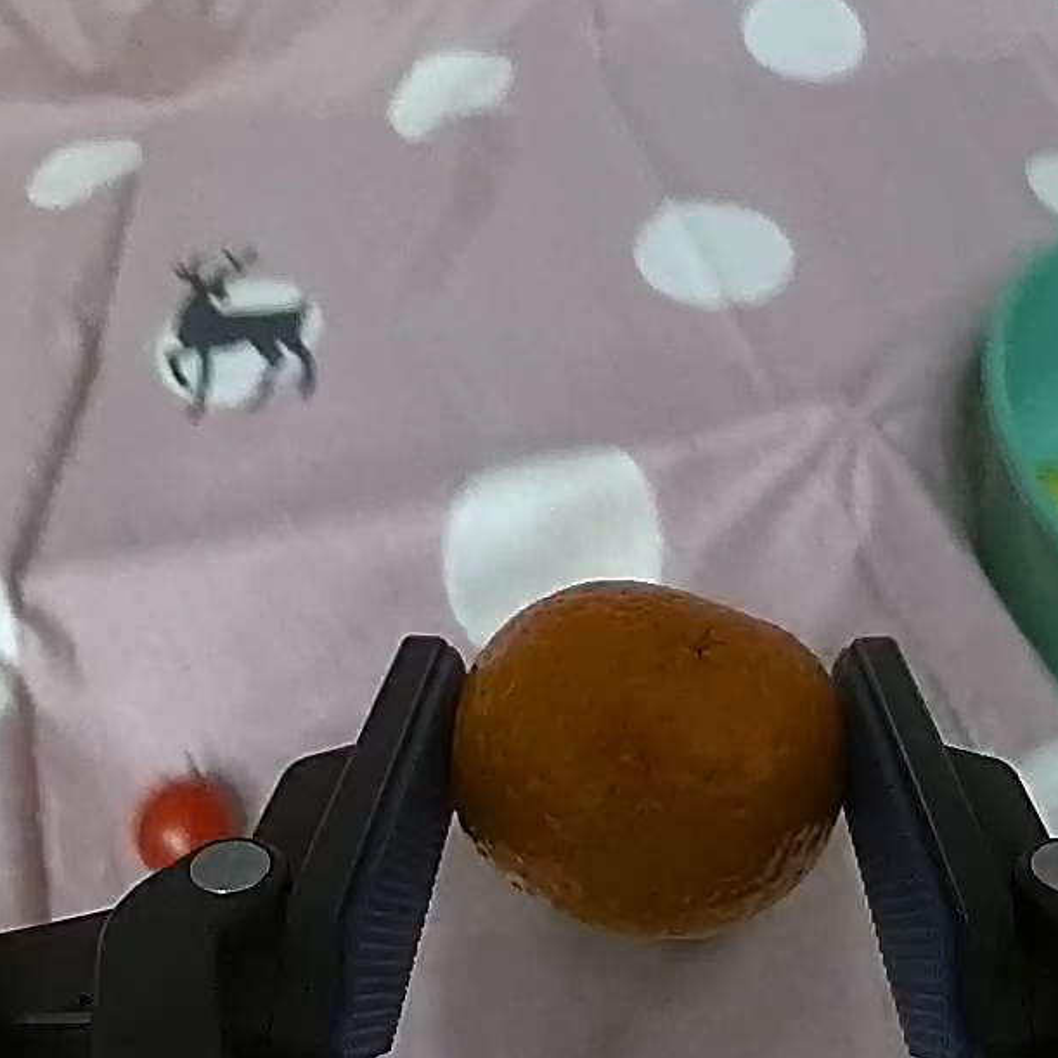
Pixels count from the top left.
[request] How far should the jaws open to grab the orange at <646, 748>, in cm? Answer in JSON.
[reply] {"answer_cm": 3.9}
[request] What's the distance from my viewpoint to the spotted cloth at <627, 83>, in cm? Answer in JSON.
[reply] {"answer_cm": 53.3}
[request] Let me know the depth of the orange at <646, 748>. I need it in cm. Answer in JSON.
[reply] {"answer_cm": 9.4}
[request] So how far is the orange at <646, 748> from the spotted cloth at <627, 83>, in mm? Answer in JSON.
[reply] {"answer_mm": 478}
